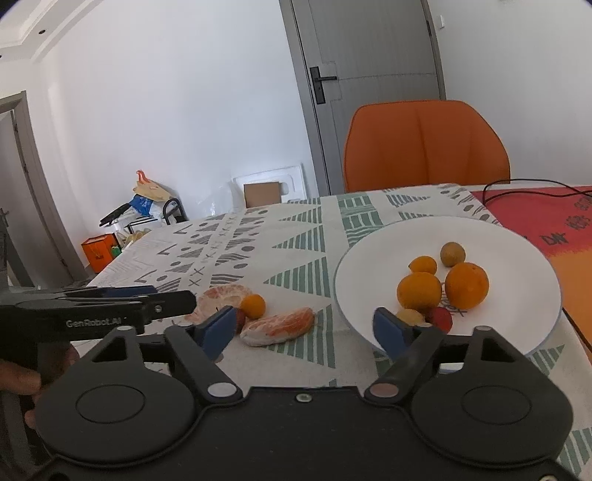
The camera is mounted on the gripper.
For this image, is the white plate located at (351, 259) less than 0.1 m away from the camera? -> no
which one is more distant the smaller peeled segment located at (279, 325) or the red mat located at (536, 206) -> red mat
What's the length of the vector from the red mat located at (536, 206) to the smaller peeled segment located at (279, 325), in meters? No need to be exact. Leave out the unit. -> 0.46
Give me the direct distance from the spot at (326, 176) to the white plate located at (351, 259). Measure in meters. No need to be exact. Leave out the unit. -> 1.50
